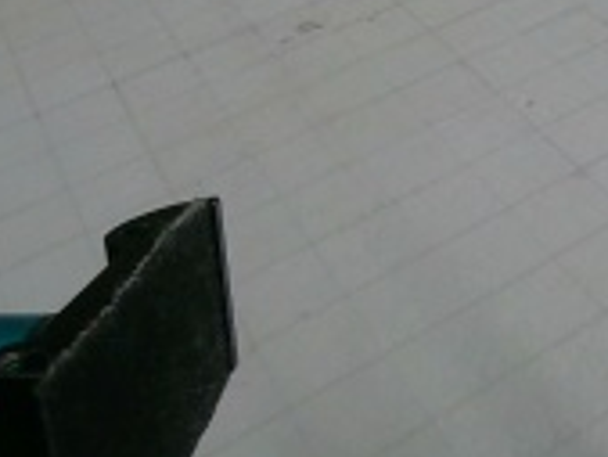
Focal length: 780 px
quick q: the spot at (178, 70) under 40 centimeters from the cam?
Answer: yes
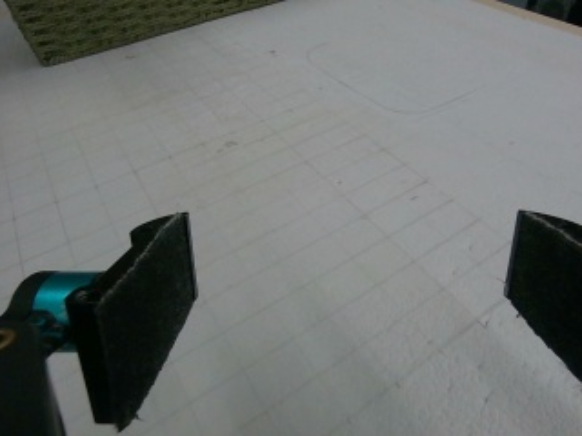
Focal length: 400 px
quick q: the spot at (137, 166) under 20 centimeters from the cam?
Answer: no
